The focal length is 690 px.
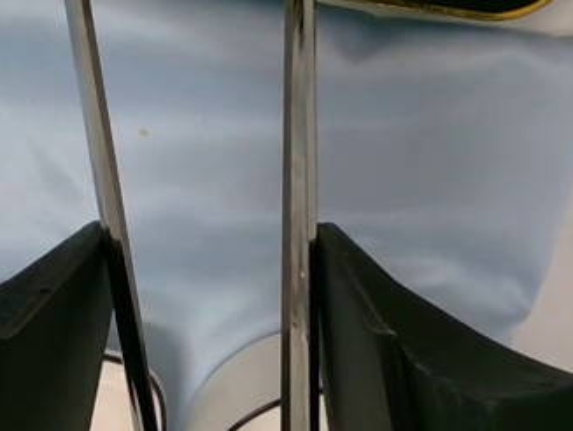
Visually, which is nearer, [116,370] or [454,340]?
[454,340]

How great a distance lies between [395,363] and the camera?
7.9 cm

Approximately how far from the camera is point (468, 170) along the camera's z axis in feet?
0.791

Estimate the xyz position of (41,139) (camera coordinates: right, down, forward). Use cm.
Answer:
(-8.4, -2.6, 22.8)

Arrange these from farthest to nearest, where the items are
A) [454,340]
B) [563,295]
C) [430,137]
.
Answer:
1. [563,295]
2. [430,137]
3. [454,340]

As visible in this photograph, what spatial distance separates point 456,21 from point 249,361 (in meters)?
0.135

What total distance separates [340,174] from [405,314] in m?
0.145

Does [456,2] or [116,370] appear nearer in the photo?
[456,2]

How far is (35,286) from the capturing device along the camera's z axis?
4.07 inches

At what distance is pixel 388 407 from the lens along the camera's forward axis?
0.076 metres

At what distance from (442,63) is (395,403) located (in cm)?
16.9

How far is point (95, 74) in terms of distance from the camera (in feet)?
0.715

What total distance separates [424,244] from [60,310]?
0.551ft

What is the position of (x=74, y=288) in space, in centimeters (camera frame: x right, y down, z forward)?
(-3.6, 1.2, 11.5)

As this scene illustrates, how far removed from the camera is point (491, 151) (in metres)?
0.239

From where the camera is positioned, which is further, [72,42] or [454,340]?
[72,42]

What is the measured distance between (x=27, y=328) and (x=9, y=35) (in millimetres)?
151

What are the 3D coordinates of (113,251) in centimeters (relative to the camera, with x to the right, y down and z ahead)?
(-3.7, 0.8, 14.6)

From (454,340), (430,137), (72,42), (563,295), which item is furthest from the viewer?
(563,295)

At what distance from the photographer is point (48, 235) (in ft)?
0.796

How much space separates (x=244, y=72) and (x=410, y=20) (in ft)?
0.184

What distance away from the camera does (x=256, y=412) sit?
0.225 metres

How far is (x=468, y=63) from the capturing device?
0.224 m
